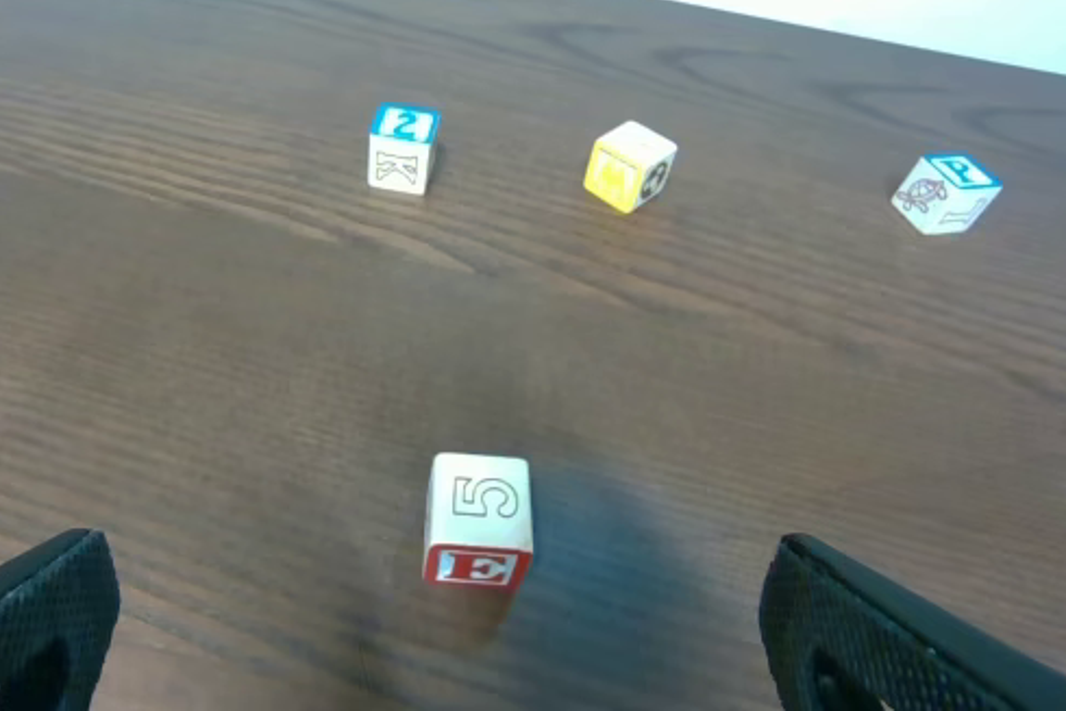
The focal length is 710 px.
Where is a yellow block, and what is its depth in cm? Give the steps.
Position in the image: (614, 177)
Edges: (590, 165), (637, 193)
Size in the image = √((637 - 590)² + (193 - 165)²) = 55 px
Physical size ≈ 2.7 cm
Depth = focal length · physical size / size in the image = 710 · 2.7 / 55 = 34.9 cm
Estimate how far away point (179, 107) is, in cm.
38.2
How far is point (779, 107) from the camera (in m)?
0.448
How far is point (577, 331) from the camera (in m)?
0.299
